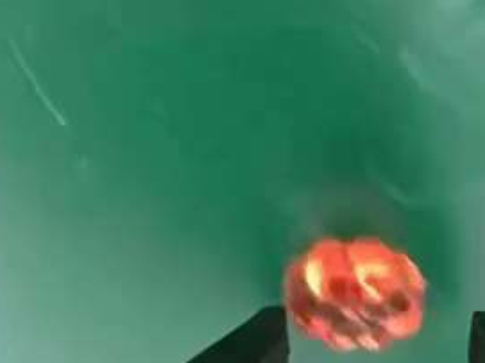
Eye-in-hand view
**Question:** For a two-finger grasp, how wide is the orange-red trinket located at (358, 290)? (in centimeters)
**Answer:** 2.6

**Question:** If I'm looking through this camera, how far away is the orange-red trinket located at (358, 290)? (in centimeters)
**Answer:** 10.6

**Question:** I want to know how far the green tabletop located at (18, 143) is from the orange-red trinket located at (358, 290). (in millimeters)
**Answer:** 64

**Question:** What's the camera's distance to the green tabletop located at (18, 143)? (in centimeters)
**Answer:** 9.8

